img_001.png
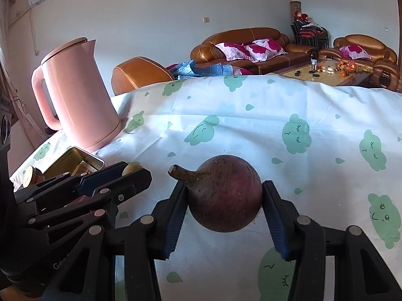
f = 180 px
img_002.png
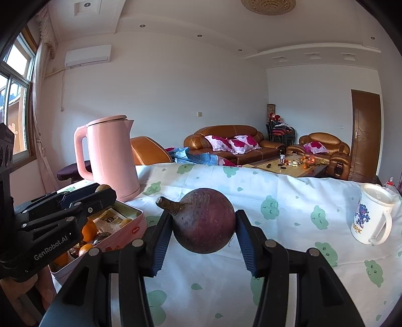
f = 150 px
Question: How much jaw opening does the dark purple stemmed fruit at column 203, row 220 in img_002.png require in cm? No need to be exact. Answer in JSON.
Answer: {"answer_cm": 5}

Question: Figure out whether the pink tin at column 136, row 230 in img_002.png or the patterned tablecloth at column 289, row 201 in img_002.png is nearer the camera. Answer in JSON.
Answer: {"answer": "pink tin"}

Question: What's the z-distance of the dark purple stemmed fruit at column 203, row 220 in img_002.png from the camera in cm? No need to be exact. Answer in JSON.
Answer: {"answer_cm": 9}

